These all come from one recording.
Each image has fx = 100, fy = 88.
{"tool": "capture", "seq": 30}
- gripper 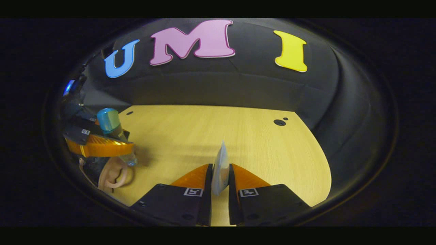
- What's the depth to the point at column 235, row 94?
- 18.0 inches.
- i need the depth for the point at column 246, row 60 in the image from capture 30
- 12.0 inches.
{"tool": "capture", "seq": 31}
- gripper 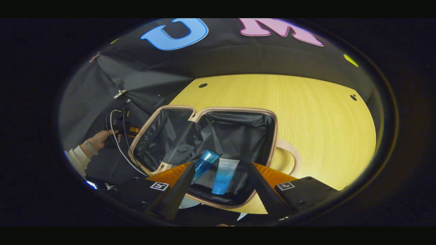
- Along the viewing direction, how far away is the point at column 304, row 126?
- 9.4 inches.
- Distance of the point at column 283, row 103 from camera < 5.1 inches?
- No.
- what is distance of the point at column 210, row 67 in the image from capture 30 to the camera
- 13.9 inches.
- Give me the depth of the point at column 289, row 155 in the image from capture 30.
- 9.4 inches.
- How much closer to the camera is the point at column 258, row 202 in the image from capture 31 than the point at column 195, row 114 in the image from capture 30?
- 10.6 inches.
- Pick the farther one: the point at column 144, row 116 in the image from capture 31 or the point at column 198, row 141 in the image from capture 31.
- The point at column 144, row 116 in the image from capture 31.
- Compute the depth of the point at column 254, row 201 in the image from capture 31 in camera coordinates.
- 7.0 inches.
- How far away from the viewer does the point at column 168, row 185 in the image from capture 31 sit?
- 2.9 inches.
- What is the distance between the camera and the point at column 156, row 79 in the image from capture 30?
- 15.8 inches.
